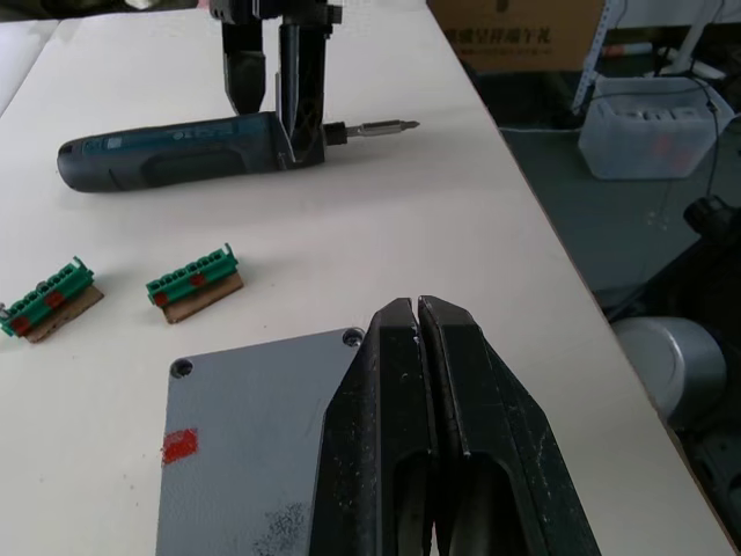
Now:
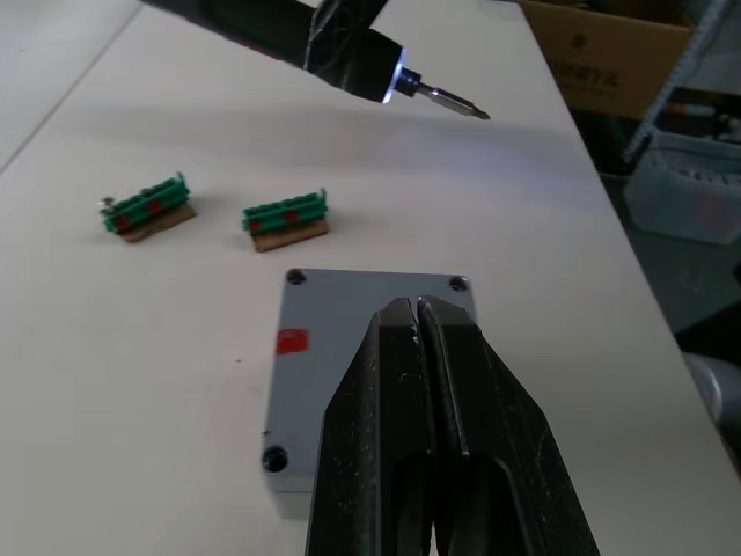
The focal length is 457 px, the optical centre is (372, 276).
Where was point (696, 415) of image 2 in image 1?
[641, 406]
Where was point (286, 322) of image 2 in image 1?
[173, 424]
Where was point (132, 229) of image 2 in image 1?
[34, 329]
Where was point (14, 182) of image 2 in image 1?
out of view
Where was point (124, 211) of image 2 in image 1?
[21, 312]
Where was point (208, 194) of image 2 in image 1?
[113, 271]
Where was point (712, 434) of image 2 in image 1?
[659, 424]
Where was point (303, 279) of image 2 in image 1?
[191, 368]
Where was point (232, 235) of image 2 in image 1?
[142, 311]
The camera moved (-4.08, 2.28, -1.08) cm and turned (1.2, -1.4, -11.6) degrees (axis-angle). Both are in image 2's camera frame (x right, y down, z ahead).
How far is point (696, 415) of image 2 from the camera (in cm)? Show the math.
In image 1: (641, 406)
Lens distortion: small
Corrected for the turn = (641, 406) rotated by (-1.2, 1.4, 11.6) degrees = (625, 472)
Parallax in x = 625 - 696 = -71 px
Pixels from centre = 625 - 372 = 253 px
Depth = (focal length * move right - pixels from centre * move ahead) / parallax = (457 * (-4.08) - 253 * (-1.08)) / (-71) = (-1864.56 - (-273.24)) / (-71) = -1591.32 / (-71) = 22.4 cm
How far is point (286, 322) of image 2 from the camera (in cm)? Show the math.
In image 1: (173, 424)
Lens distortion: small
Corrected for the turn = (173, 424) rotated by (-1.2, 1.4, 11.6) degrees = (159, 391)
Parallax in x = 159 - 286 = -127 px
Pixels from centre = 159 - 372 = -213 px
Depth = (focal length * move right - pixels from centre * move ahead) / parallax = (457 * (-4.08) - (-213) * (-1.08)) / (-127) = (-1864.56 - 230.04) / (-127) = -2094.6 / (-127) = 16.5 cm
